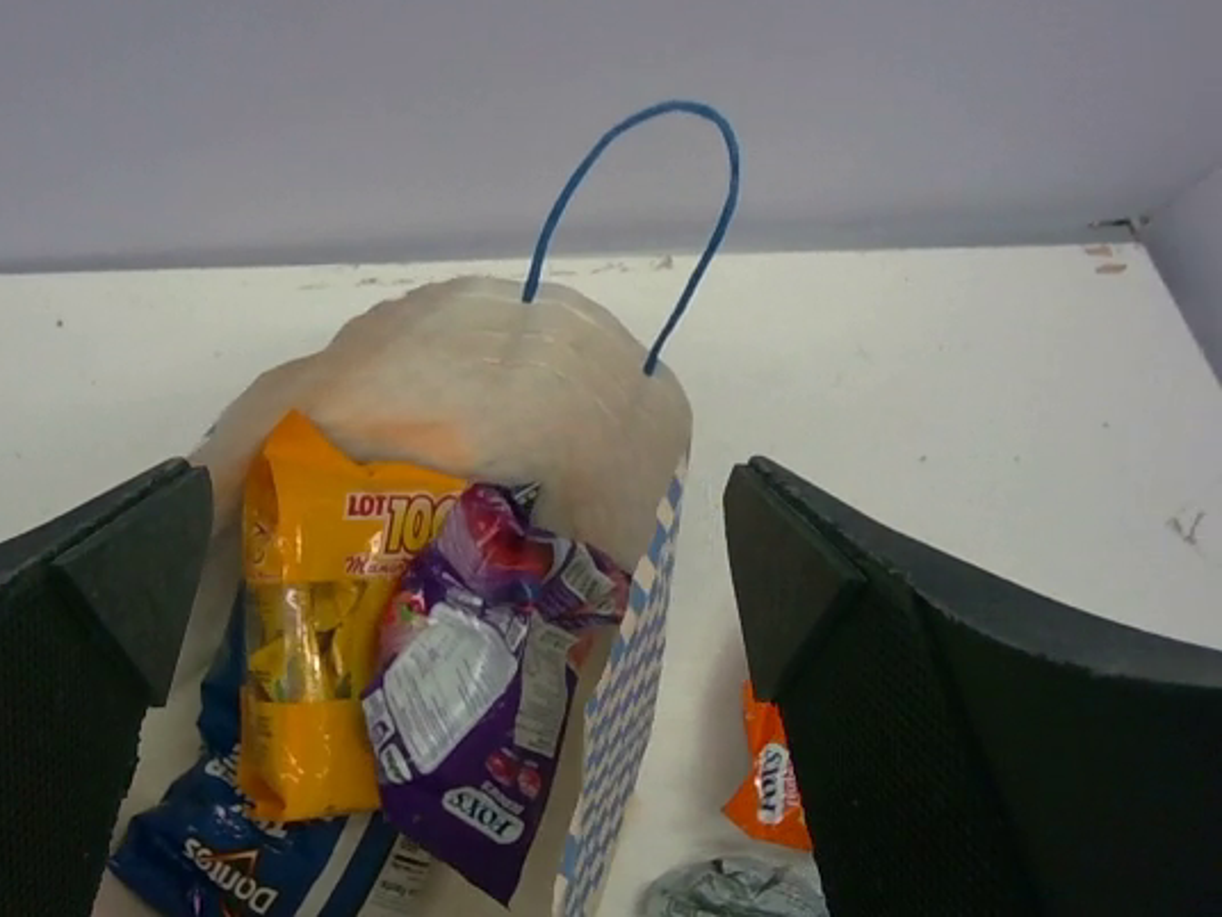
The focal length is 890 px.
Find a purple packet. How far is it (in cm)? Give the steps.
Pixel: (489, 621)
Edges: (415, 840), (536, 530)
Apparent span = sqrt((536 - 415)^2 + (840 - 530)^2) = 333 px
True span ≈ 15.2 cm
Distance = focal length * true span / apparent span = 890 * 15.2 / 333 = 40.6 cm
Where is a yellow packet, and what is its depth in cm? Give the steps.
Pixel: (333, 523)
Edges: (266, 817), (359, 467)
Apparent span = sqrt((359 - 266)^2 + (817 - 467)^2) = 362 px
True span ≈ 15.6 cm
Distance = focal length * true span / apparent span = 890 * 15.6 / 362 = 38.4 cm
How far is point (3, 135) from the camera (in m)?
0.52
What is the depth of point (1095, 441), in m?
0.68
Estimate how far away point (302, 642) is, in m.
0.38
